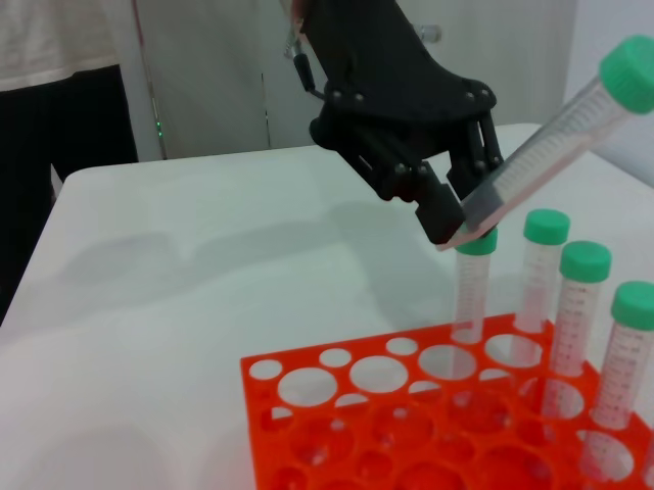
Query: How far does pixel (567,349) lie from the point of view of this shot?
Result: Roughly 29.5 centimetres
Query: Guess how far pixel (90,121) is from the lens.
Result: Roughly 121.1 centimetres
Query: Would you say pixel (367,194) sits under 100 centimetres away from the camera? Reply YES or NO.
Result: YES
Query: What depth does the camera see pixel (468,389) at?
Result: Roughly 29.6 centimetres
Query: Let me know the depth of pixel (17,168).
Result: Roughly 113.5 centimetres
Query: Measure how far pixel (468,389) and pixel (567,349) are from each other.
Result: Roughly 5.0 centimetres
